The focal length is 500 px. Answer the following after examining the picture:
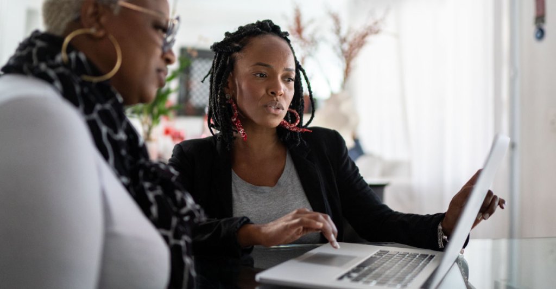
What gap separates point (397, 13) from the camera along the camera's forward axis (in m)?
3.96

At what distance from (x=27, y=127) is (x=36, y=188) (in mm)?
71

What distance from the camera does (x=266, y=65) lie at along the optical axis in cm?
145

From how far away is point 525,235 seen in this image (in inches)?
115

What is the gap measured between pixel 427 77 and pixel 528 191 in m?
1.13

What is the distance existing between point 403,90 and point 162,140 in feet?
9.23

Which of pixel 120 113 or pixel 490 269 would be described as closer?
pixel 120 113

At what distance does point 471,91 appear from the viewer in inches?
129

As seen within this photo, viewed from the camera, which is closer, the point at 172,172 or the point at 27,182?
the point at 27,182

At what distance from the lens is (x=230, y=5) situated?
6980 mm

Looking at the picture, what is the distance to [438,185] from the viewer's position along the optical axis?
11.8 ft

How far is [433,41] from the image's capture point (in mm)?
3635

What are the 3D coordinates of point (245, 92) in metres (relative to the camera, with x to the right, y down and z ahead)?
(-0.10, -0.15, 1.47)

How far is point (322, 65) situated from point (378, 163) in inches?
92.0

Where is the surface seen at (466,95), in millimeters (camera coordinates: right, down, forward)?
(1236, -321, 3312)

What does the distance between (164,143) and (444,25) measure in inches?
117

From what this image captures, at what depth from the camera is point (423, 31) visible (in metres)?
3.71

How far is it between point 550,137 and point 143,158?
255 centimetres

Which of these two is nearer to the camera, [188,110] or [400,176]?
[400,176]

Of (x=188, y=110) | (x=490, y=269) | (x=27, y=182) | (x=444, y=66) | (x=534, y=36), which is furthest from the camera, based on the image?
(x=188, y=110)

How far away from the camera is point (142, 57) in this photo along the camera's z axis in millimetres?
752

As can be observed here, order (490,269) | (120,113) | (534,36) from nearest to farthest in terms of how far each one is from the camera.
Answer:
(120,113), (490,269), (534,36)

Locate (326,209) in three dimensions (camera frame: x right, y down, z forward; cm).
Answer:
(14, 19, 150)
